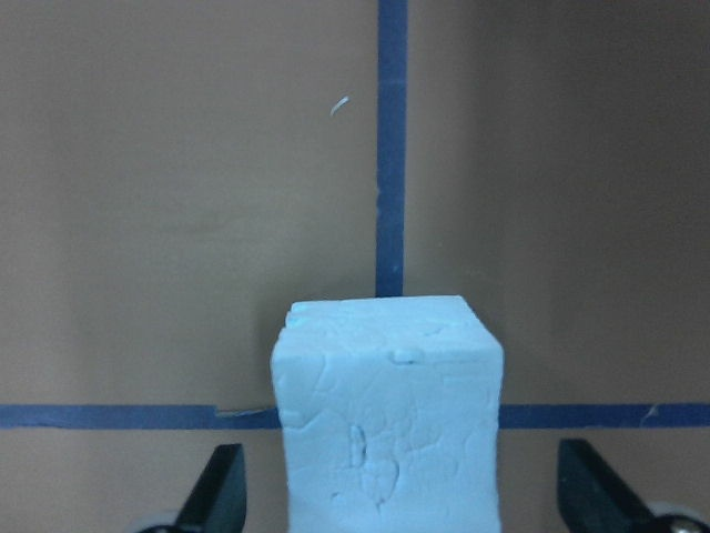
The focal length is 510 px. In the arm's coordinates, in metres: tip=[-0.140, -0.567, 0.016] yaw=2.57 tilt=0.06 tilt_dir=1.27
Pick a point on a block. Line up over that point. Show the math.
Block: at (388, 382)
Going straight down, the gripper lands at: (397, 453)
Offset right in the image ~ -0.004 m
Offset up in the image ~ 0.034 m
Image right, in the arm's axes = (cos(yaw), sin(yaw)) = (cos(2.57), sin(2.57)) = (-0.841, 0.541)
Image up, in the arm's axes = (-sin(yaw), cos(yaw)) = (-0.541, -0.841)
Move = offset right * image right + offset up * image up = -0.004 * (-0.841, 0.541) + 0.034 * (-0.541, -0.841) = (-0.015, -0.031) m
Target = tip + move = (-0.140, -0.567) + (-0.015, -0.031) = (-0.155, -0.598) m
Distance to move = sqrt((-0.015)**2 + (-0.031)**2) = 0.034 m
Lined up already (within 0.02 m)? 0.034 >= 0.02, so no
